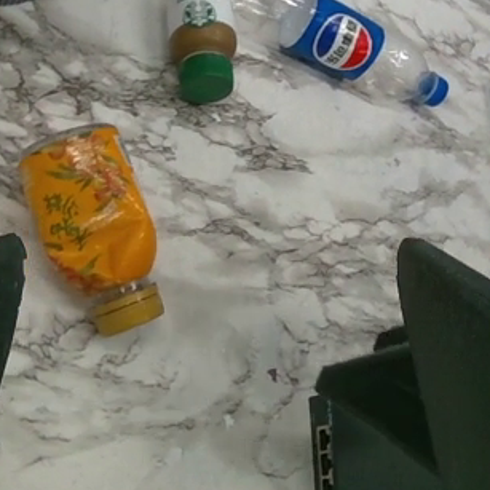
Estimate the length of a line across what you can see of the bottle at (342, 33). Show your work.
Actual span ≈ 5.7 cm
Edge pixels: (321, 70), (355, 12)
Span in the image = √((355 − 321)² + (70 − 12)²) = 67 px
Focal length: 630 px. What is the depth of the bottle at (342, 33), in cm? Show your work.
Distance = focal length × actual span / span in the image = 630 × 5.7 / 67 = 53.6 cm
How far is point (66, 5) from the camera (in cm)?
46.6
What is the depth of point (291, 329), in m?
0.439
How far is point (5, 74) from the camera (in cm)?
41.6
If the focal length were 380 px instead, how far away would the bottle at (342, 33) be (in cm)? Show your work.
Distance = focal length × actual span / span in the image = 380 × 5.7 / 67 = 32.3 cm
